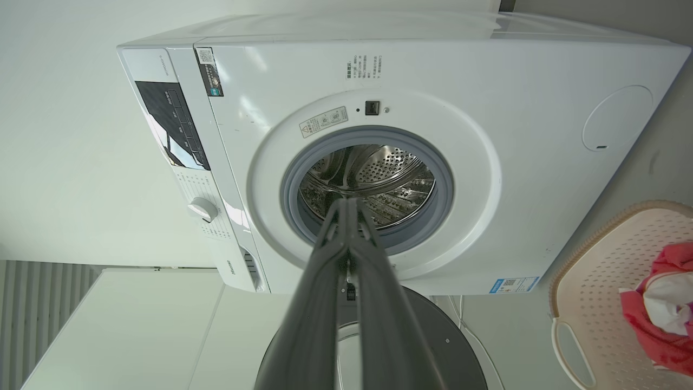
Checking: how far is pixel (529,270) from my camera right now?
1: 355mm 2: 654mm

2

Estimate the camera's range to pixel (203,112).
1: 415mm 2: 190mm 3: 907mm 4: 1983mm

1

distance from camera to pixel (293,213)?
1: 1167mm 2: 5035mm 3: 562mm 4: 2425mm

3

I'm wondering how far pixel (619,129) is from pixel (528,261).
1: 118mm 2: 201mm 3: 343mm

3

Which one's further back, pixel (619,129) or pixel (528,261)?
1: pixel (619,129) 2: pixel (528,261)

2

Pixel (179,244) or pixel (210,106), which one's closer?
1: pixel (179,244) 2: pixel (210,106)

2

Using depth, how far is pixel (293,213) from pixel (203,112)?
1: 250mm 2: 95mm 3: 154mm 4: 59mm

1

